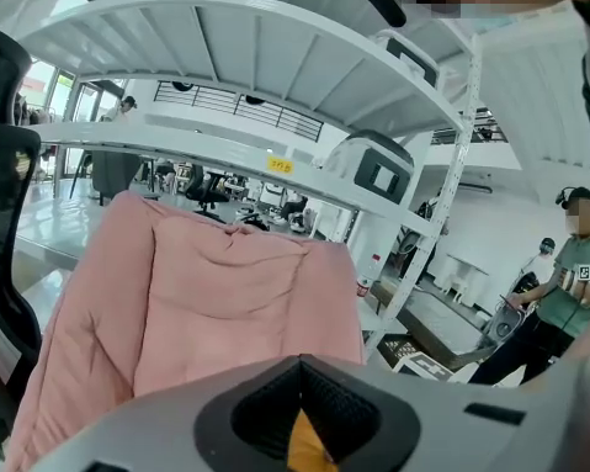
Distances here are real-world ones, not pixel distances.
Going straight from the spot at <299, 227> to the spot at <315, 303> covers 348.9 cm.
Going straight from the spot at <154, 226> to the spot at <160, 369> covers 33.5 cm.
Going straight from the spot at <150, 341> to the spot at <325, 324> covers 41.2 cm.
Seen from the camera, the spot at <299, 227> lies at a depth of 390.3 cm.
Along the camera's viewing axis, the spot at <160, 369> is 30.5 cm out.
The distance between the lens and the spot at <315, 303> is 43.2 cm.
